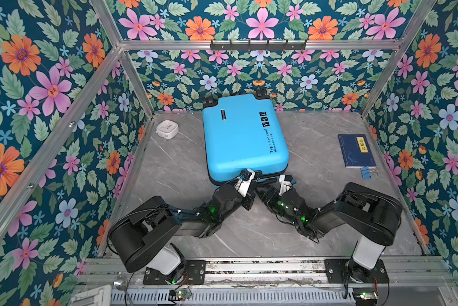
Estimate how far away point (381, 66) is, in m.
1.049
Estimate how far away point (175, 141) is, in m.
1.101
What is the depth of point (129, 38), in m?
0.936
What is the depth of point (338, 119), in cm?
120.0
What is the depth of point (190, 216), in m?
0.567
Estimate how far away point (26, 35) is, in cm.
57.7
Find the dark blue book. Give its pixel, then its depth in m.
(356, 149), 1.060 m
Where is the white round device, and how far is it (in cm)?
(166, 129), 110.1 cm
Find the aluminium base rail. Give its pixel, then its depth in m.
(438, 272), 0.770 m
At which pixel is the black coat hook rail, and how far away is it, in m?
(249, 47), 0.932 m
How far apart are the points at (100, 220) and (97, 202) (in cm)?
7.1
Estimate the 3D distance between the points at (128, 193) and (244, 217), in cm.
51.1
